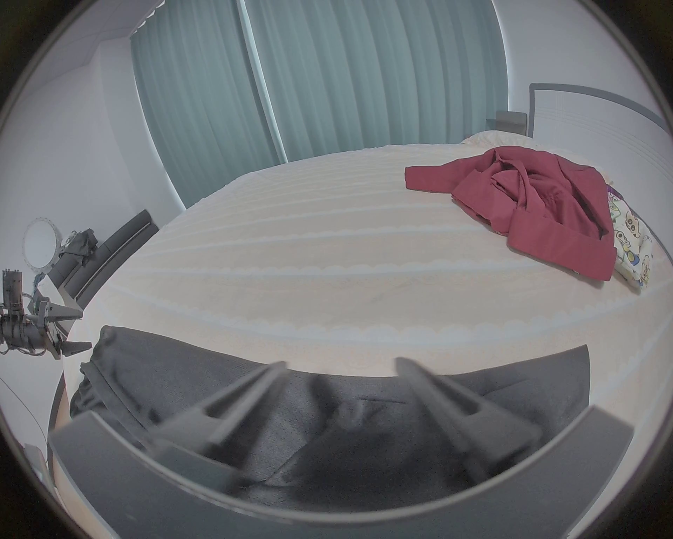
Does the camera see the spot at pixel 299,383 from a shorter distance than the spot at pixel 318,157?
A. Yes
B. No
A.
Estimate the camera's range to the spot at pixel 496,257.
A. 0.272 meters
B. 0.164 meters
B.
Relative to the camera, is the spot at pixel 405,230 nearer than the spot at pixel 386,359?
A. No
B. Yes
A.
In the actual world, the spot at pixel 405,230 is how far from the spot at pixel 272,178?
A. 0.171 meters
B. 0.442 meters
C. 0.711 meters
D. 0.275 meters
C.
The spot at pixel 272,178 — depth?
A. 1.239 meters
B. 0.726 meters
B.
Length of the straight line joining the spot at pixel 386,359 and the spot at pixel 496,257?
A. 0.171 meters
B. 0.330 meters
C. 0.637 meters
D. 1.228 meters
A.
